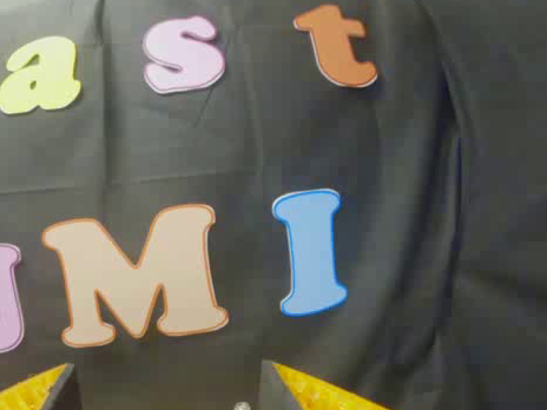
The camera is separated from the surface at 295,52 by 37 inches.
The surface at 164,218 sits 31 inches from the camera.
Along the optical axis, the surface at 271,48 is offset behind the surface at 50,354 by 10 inches.
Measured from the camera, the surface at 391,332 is 35 inches away.
